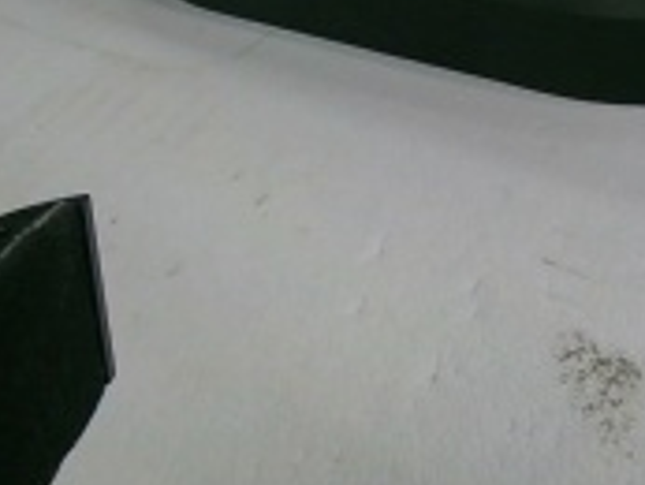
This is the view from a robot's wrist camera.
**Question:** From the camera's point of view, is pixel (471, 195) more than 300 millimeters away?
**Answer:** no

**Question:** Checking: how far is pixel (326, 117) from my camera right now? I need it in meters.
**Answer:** approximately 0.258 meters

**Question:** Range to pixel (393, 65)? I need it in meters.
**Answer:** approximately 0.270 meters

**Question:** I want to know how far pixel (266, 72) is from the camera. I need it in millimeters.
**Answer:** approximately 282 millimeters

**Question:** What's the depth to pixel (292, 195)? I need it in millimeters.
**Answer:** approximately 235 millimeters

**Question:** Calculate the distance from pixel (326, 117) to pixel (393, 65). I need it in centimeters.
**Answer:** approximately 3.3 centimeters

